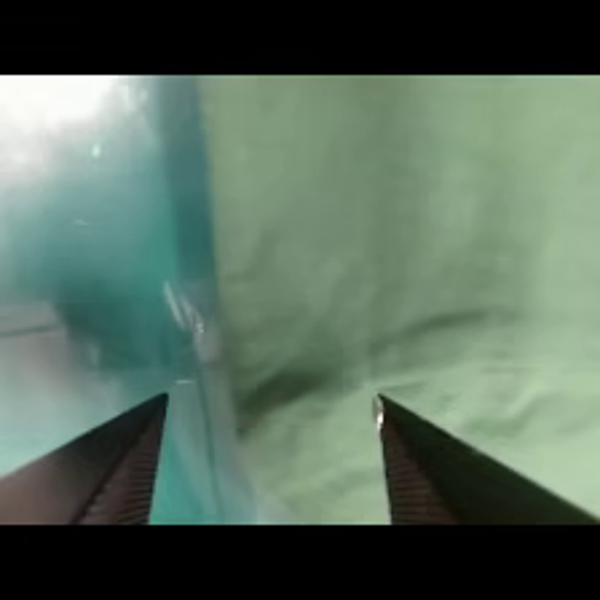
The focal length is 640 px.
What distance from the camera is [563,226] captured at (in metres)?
0.161

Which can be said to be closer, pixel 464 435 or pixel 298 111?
pixel 298 111

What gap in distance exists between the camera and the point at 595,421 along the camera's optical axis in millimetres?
195

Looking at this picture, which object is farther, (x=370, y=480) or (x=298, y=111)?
(x=370, y=480)

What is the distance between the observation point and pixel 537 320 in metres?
0.173

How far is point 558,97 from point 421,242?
0.144 feet

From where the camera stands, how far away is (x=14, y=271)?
0.472ft

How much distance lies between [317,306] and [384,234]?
0.024m

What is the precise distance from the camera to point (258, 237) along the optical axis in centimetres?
14.8

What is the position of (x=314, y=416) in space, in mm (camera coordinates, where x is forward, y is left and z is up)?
(174, -9, -29)

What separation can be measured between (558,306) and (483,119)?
0.058m

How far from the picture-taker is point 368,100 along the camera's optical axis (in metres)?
0.138

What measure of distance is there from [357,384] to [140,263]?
65 mm

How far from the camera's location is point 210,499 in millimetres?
182

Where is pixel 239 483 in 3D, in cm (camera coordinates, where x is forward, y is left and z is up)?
(18.1, 1.1, -4.9)

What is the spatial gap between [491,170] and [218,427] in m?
0.094

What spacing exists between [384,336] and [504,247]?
1.46 inches

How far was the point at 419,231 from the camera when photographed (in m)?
0.154

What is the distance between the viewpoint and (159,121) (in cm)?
13.4

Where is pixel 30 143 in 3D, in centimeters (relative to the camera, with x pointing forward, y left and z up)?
(13.2, 5.1, 3.4)
